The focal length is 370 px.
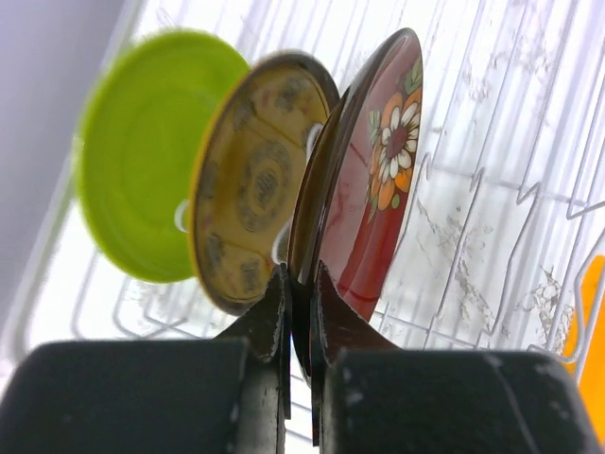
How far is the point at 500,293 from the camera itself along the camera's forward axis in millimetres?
263

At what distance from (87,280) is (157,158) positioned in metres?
0.174

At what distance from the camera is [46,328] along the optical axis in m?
0.321

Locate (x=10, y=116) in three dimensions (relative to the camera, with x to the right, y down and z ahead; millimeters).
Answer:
(-256, -96, 315)

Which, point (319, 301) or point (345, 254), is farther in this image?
point (345, 254)

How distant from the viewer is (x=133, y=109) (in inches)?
7.45

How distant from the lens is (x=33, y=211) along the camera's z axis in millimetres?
359

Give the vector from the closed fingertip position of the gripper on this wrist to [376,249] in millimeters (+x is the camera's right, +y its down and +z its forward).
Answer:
(41, -7, 61)

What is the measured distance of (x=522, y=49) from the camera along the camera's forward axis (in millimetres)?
280

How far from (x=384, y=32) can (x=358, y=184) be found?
0.200 metres

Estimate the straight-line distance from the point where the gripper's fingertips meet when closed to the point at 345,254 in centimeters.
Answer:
3.2

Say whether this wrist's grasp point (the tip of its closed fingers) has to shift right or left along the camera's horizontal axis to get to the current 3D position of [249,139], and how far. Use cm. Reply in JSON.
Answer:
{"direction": "left", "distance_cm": 2.9}

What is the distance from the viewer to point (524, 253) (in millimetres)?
264

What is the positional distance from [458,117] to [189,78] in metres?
0.197

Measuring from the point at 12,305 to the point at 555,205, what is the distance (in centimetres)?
46.0

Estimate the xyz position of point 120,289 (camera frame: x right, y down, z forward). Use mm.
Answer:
(-160, 53, 313)

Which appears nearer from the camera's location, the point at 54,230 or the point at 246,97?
the point at 246,97

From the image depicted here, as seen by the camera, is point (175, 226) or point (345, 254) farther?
point (175, 226)

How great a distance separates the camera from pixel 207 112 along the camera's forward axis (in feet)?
0.744

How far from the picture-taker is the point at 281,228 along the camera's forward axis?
245 millimetres

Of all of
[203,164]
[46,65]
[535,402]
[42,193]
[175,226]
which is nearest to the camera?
[535,402]

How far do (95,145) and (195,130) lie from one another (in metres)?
0.064

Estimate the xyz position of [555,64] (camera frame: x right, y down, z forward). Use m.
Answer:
(0.186, -0.123, 0.275)

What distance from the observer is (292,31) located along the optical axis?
1.031ft

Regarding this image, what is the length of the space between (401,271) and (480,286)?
0.057 m

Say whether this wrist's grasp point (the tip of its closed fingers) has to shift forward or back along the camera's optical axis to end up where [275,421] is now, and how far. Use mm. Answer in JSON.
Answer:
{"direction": "back", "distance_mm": 87}

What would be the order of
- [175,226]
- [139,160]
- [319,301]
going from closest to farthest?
[319,301]
[139,160]
[175,226]
